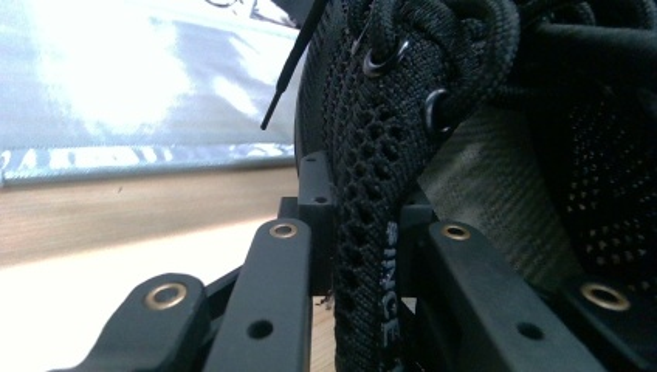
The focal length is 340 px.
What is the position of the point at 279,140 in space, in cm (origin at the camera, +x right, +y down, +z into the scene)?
(-5.0, -4.7, 34.6)

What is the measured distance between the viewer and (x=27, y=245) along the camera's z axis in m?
0.186

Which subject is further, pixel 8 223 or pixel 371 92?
pixel 8 223

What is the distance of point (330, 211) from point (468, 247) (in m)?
0.033

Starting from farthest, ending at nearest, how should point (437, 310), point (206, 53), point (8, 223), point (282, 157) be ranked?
point (206, 53) > point (282, 157) > point (8, 223) > point (437, 310)

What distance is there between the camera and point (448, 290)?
2.57 inches

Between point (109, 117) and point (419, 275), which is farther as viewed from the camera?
point (109, 117)

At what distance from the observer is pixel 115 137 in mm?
256

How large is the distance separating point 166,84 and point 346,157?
298 mm

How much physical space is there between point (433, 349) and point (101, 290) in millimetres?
192

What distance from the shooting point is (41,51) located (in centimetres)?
27.6

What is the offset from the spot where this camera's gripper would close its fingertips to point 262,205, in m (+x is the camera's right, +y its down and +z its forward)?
(-0.060, 0.021, 0.174)

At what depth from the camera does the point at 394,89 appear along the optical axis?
7.8 cm

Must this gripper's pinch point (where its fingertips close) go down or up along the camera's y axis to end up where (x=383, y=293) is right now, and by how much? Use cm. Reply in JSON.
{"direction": "down", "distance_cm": 2.9}

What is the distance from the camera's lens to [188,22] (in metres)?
0.410

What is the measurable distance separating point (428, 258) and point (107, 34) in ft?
1.261

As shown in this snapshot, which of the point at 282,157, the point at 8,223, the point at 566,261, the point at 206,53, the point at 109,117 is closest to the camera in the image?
the point at 566,261

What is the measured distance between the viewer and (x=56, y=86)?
261 mm

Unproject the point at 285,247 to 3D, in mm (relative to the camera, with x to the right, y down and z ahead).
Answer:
(-9, 13, 72)

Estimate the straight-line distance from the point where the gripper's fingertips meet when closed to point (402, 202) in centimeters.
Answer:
3.1

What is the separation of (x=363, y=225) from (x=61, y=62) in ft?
1.070

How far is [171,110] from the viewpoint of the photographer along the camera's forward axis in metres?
0.301

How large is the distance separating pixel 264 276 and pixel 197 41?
40.6cm

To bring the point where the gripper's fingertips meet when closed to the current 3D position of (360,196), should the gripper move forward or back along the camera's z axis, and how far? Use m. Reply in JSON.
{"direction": "back", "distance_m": 0.028}

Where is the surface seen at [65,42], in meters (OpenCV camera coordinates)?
(-0.233, -0.127, 0.295)

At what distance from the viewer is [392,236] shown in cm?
8.1

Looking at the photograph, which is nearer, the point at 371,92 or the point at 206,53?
the point at 371,92
